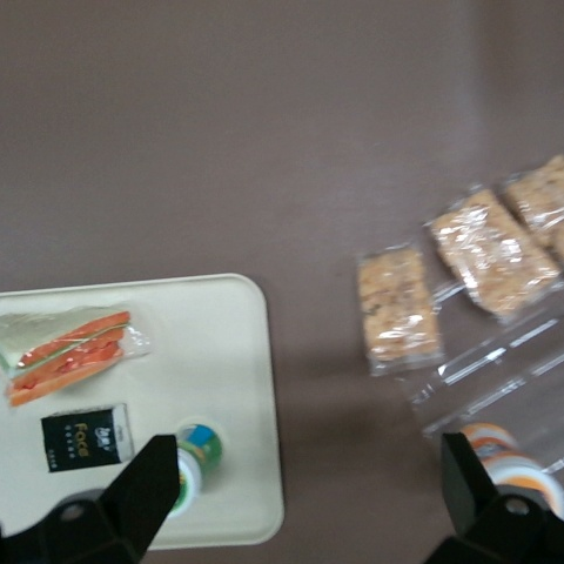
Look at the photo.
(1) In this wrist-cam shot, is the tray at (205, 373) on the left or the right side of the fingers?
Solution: Left!
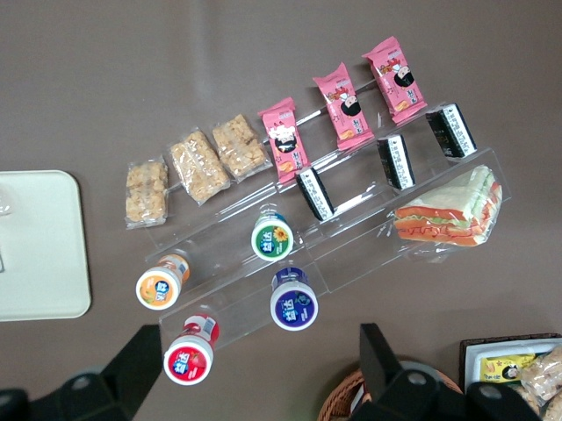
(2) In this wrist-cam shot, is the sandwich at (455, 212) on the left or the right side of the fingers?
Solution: Right!
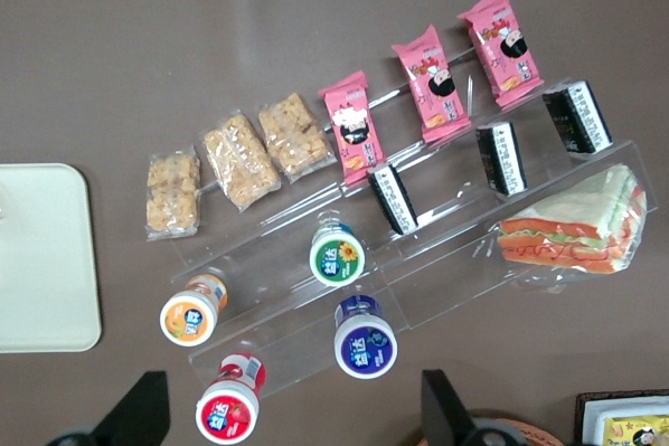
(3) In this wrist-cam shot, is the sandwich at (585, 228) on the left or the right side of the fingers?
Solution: Right!
